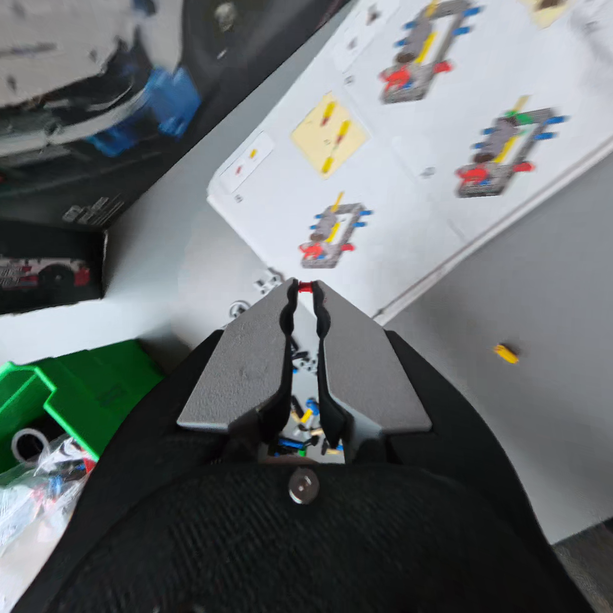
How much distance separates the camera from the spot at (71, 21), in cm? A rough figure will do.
~11 centimeters
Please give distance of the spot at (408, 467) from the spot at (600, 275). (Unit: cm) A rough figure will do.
~26 centimeters
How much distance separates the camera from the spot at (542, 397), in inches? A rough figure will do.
~9 inches
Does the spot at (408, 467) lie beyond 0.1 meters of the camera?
nope
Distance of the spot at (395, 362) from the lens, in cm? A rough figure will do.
~8 centimeters
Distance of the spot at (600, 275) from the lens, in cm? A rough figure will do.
~20 centimeters
